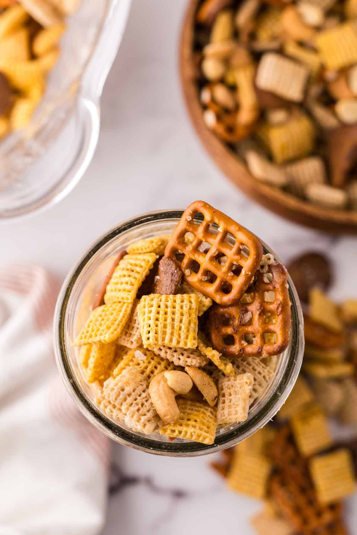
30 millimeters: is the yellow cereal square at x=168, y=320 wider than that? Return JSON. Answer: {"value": false}
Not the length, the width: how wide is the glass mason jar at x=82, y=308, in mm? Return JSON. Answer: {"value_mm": 89}
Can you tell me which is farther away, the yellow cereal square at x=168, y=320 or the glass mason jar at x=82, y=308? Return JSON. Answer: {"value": "glass mason jar"}
